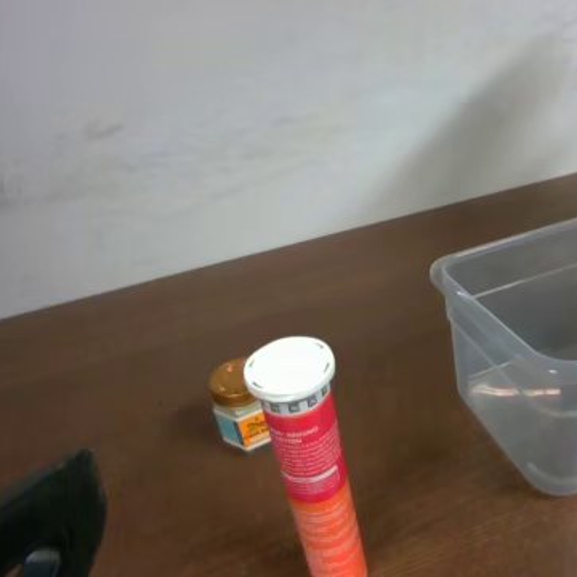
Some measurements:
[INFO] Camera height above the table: 25 centimeters
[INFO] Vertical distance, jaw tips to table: 18 centimeters
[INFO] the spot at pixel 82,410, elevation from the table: 0 centimeters
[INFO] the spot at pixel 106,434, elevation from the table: 0 centimeters
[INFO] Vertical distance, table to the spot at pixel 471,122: 10 centimeters
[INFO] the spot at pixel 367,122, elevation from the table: 13 centimeters
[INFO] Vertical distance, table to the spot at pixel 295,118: 15 centimeters
